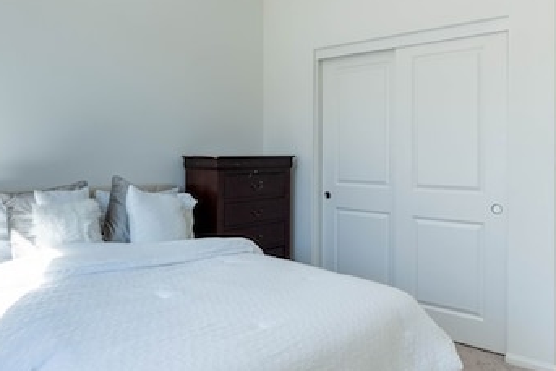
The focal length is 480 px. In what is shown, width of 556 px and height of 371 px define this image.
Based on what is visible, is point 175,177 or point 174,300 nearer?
point 174,300

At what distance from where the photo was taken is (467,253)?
3.01 metres

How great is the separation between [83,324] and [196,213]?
1.83m

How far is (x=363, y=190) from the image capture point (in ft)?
11.7

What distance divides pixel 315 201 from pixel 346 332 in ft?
7.24

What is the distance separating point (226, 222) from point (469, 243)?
1584 mm

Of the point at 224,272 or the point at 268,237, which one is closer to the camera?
the point at 224,272

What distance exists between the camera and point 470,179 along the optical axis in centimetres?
295

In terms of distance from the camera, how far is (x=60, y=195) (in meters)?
2.50

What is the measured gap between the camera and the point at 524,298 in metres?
2.70

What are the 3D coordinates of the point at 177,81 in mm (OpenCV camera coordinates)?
(-702, -745, 3462)

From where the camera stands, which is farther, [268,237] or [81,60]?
[268,237]

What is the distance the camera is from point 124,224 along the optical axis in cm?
275

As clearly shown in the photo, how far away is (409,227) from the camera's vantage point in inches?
129

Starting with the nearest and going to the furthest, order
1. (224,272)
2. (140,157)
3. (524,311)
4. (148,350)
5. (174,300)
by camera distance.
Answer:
(148,350) → (174,300) → (224,272) → (524,311) → (140,157)

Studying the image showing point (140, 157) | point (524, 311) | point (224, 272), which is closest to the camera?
point (224, 272)

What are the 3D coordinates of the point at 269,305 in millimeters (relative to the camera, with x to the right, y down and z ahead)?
(-22, 422, 1765)

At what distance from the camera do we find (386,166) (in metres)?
3.43

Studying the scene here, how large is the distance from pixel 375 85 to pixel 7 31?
2307 millimetres

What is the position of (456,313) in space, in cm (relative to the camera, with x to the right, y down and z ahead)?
(116, 82, 310)

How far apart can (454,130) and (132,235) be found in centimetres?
201

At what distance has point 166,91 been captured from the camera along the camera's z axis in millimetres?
3400

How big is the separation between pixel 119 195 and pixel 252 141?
56.4 inches
